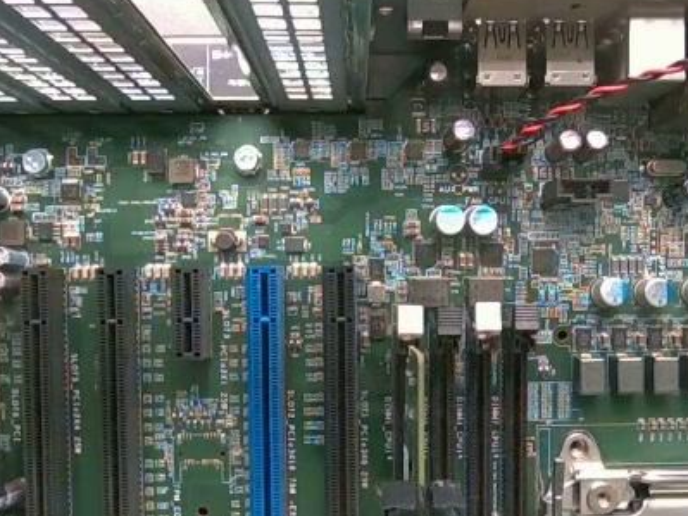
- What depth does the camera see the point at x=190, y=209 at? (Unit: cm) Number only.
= 19.4
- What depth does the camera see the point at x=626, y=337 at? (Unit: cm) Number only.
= 18.9
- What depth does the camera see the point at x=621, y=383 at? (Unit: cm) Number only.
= 18.3
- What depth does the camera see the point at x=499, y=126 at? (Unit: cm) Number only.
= 19.1
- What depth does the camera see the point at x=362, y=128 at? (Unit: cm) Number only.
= 19.3
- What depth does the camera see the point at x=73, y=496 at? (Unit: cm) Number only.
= 19.2
